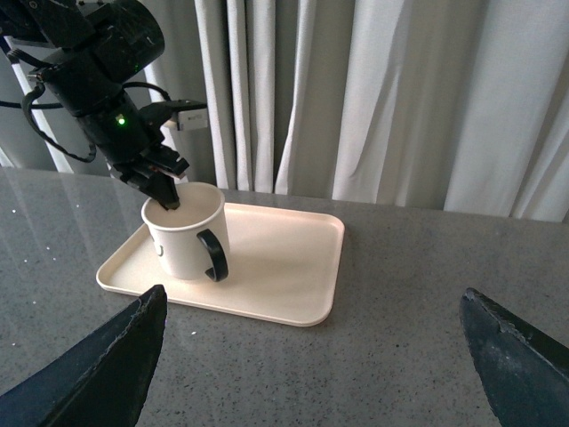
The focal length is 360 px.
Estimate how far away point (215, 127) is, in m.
0.606
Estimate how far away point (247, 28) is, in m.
0.507
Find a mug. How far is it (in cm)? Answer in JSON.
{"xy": [188, 233], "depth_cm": 38.3}
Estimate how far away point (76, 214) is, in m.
0.610
